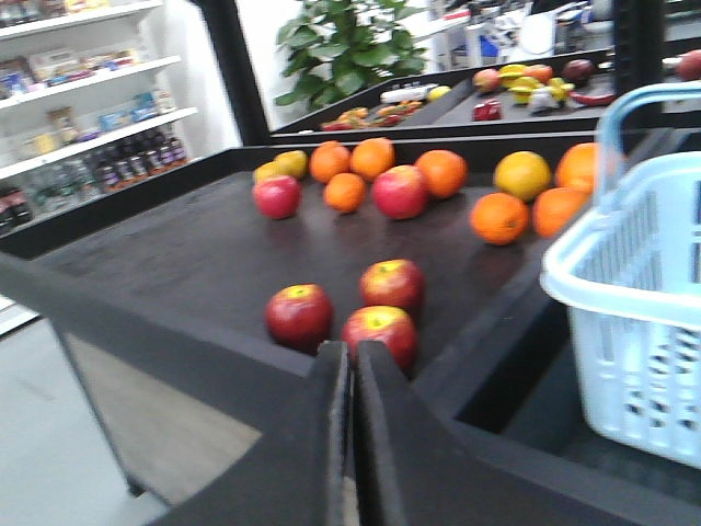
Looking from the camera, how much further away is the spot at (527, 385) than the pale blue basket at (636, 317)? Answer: 13.4 cm
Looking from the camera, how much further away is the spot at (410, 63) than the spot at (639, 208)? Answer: 247.1 cm
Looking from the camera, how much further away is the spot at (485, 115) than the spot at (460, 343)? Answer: 87.2 cm
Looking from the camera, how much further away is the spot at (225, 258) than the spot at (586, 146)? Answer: 17.0 cm
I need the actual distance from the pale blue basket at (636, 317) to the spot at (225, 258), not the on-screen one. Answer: 76.8 cm
